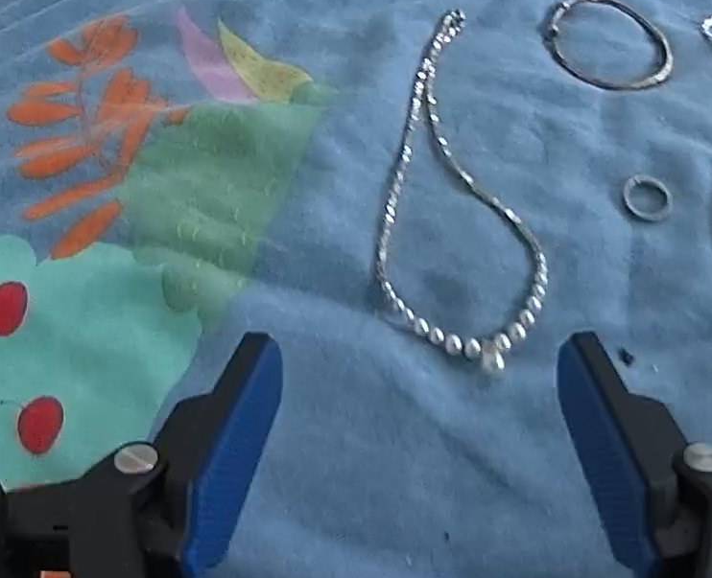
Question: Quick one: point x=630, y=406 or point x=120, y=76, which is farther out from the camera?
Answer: point x=120, y=76

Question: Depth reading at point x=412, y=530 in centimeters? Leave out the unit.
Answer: 16.4

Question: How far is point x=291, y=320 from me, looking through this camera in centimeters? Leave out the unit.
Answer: 19.7

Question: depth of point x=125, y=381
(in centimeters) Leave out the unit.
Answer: 18.7

